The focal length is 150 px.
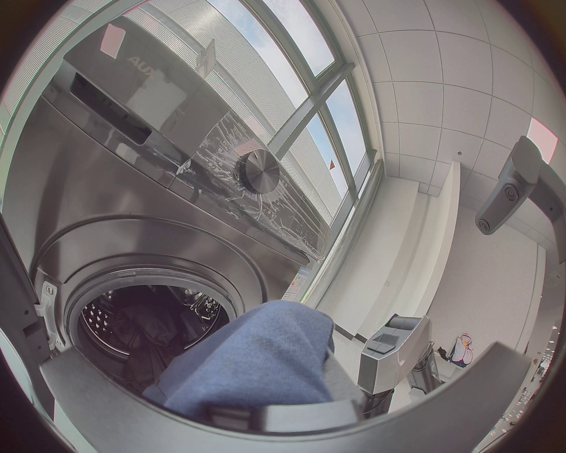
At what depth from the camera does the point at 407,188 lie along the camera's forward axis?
7.138ft

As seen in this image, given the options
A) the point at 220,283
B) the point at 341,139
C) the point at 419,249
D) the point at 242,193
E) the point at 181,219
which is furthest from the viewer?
the point at 419,249

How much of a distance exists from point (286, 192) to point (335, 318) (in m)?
2.41

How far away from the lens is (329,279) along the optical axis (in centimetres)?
203.9

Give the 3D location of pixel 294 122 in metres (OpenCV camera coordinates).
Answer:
(0.097, -0.810, 1.050)

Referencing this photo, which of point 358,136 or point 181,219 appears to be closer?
point 181,219

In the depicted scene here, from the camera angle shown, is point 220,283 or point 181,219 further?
point 220,283

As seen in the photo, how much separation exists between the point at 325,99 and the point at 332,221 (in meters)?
1.54

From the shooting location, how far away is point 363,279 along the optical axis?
80.80 inches

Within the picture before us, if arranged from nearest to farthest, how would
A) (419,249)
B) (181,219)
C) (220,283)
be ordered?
(181,219), (220,283), (419,249)

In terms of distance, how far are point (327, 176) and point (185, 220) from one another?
1.75 metres

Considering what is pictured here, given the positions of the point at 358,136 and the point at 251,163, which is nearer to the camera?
the point at 251,163

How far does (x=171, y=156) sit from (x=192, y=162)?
2.2 centimetres

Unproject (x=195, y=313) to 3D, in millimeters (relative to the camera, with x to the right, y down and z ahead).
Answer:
(-333, 337, 487)

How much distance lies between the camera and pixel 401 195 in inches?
86.38

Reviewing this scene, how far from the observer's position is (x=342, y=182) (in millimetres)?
1981

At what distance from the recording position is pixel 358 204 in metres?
2.18

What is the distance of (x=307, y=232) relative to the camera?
31.7 cm

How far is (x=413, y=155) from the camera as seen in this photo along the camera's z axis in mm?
1735

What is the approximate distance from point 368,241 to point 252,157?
2.50 metres

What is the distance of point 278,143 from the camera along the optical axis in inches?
40.59

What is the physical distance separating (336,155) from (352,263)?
159.0cm

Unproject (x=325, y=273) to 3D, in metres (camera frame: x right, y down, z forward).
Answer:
(0.610, 0.674, 2.047)
